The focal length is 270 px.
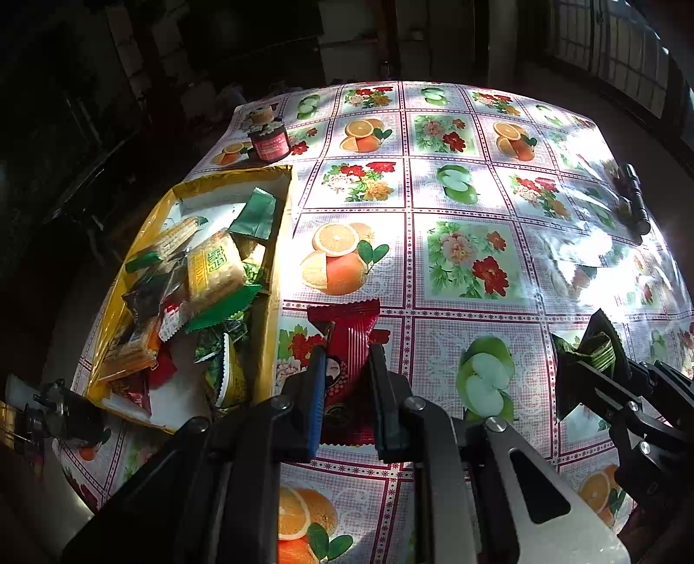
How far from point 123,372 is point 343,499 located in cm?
19.0

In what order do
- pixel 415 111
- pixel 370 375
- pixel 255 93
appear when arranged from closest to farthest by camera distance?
pixel 370 375 → pixel 415 111 → pixel 255 93

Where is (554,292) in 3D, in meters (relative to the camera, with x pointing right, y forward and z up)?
(0.198, 0.194, -0.006)

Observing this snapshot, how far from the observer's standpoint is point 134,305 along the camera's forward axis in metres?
0.170

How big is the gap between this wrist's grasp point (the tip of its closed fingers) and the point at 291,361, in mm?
80

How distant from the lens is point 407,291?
21.7 cm

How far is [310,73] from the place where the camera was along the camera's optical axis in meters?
1.759

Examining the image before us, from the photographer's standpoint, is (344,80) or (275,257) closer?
(275,257)

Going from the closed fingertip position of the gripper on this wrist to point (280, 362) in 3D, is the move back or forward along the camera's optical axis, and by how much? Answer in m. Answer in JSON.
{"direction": "forward", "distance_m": 0.066}

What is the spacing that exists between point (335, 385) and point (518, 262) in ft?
0.705

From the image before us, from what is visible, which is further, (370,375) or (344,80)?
(344,80)

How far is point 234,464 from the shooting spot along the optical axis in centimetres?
5.2

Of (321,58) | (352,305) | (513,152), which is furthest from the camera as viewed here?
(321,58)

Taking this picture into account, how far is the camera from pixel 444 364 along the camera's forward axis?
0.583 feet

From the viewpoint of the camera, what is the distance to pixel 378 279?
0.228 meters

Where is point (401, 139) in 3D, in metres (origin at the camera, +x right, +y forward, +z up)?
(0.086, 0.357, 0.224)

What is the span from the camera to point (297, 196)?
1.022 feet

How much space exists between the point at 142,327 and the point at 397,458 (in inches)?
8.33

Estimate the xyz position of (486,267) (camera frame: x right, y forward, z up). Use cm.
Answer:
(13.0, 22.0, 1.7)

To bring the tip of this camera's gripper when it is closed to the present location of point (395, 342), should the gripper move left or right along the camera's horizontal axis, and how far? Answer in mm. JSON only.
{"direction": "right", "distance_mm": 38}

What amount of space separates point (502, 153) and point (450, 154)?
0.281 ft

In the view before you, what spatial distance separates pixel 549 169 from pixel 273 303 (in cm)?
42.0

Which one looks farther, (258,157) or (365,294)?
(258,157)

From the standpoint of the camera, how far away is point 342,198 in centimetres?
29.8

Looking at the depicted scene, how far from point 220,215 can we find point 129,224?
130.9 centimetres

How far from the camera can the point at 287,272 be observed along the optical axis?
0.807 feet

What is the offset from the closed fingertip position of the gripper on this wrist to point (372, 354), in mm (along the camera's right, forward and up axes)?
(12, -21, 6)
